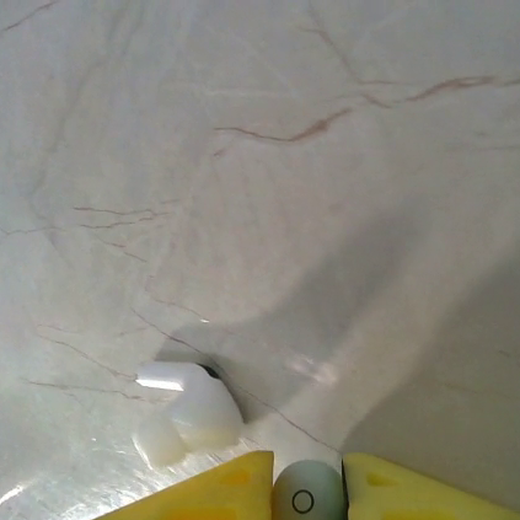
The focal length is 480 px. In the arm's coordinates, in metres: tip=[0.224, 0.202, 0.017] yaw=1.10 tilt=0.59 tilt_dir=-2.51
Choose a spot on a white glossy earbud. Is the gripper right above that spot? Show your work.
White glossy earbud: pixel (194, 408)
Going straight down, the gripper lands at: (309, 478)
Gap right in the image: about -0.026 m
Gap up in the image: about 0.011 m
Image right, in the arm's axes = (cos(yaw), sin(yaw)) = (cos(1.10), sin(1.10)) = (0.454, 0.891)
Image up, in the arm's axes = (-sin(yaw), cos(yaw)) = (-0.891, 0.454)
Move = gap right * image right + gap up * image up = -0.026 * (0.454, 0.891) + 0.011 * (-0.891, 0.454) = (-0.022, -0.018) m
Goal = tip + move = (0.224, 0.202) + (-0.022, -0.018) = (0.202, 0.184) m
Length of the move = sqrt((-0.022)^2 + (-0.018)^2) = 0.028 m
Lined up (within 0.02 m)? 0.028 >= 0.02, so no
